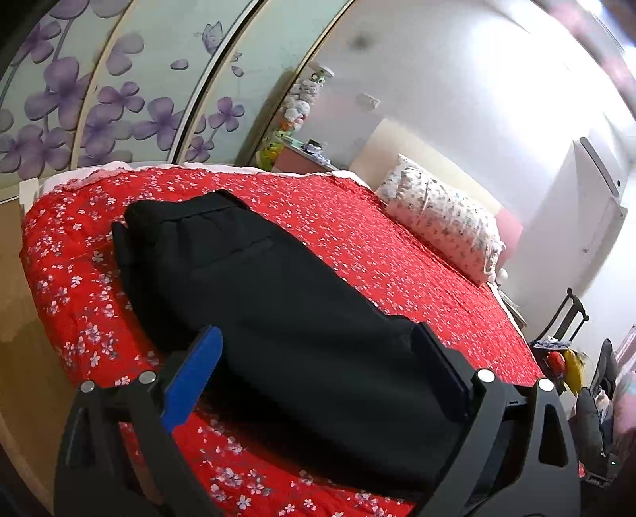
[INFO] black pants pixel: (x=254, y=286)
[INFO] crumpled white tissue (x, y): Not in frame.
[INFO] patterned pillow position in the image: (x=441, y=219)
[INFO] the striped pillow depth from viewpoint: Not in this picture.
